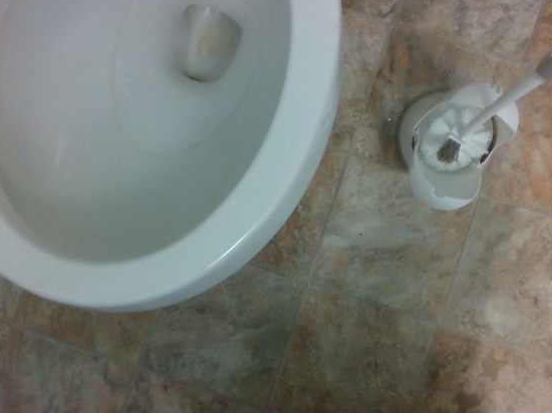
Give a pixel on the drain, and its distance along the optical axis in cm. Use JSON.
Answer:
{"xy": [210, 41], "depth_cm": 74.2}

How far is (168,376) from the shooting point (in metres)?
0.876

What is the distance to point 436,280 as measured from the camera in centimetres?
86.7

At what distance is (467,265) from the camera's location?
86.7 centimetres

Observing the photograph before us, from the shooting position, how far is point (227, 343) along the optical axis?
0.874 m

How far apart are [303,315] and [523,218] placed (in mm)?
338

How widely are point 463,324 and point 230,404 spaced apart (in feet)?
1.142

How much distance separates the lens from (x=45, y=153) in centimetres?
63.2

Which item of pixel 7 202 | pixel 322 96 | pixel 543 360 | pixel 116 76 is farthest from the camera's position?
pixel 543 360

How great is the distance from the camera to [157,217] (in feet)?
1.970

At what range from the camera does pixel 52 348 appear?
88.1 centimetres

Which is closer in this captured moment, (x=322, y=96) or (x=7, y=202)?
(x=322, y=96)

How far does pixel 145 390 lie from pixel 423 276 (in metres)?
0.429

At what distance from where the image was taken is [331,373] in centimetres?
86.7

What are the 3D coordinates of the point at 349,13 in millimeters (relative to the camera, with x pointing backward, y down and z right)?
(-890, -281, 107)

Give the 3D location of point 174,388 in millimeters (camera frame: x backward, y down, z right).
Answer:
(-875, 261, -146)

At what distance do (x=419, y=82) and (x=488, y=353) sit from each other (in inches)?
15.55

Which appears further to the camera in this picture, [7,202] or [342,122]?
[342,122]
